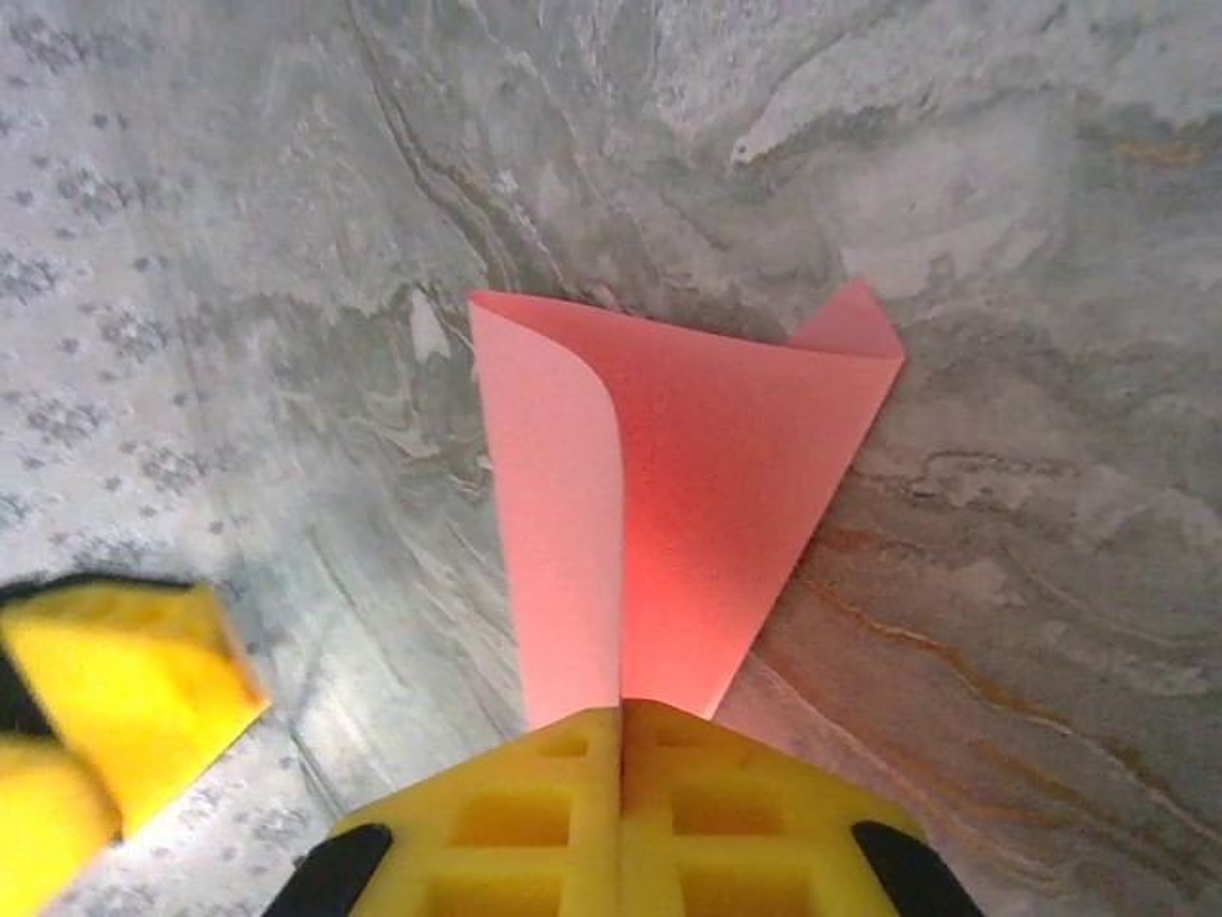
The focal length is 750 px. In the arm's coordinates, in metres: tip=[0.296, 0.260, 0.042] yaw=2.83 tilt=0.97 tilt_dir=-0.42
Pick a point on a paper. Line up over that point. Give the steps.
Paper: at (673, 459)
Spot straight below the gripper: (776, 664)
Error right in the picture ≈ -0.018 m
Error up in the picture ≈ 0.028 m
Picture right, in the arm's axes = (cos(yaw), sin(yaw)) = (cos(2.83), sin(2.83)) = (-0.952, 0.307)
Picture up, in the arm's axes = (-sin(yaw), cos(yaw)) = (-0.307, -0.952)
Move = error right × picture right + error up × picture up = -0.018 × (-0.952, 0.307) + 0.028 × (-0.307, -0.952) = (0.009, -0.032) m
Target = tip + move = (0.296, 0.260) + (0.009, -0.032) = (0.305, 0.228) m
Distance to move = √(0.009² + (-0.032)²) = 0.033 m
Lined up before the move (within 0.02 m)? 0.033 ≥ 0.02, so no
